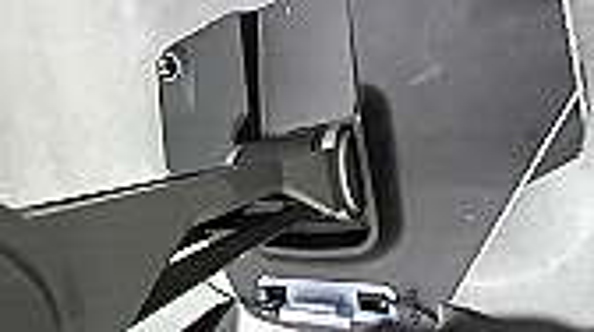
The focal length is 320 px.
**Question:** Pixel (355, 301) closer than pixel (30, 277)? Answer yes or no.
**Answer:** no

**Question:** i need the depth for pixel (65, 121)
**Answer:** approximately 126.7 cm

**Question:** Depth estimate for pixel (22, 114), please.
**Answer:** approximately 139.2 cm

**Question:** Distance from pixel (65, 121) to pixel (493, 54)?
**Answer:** approximately 145.6 cm

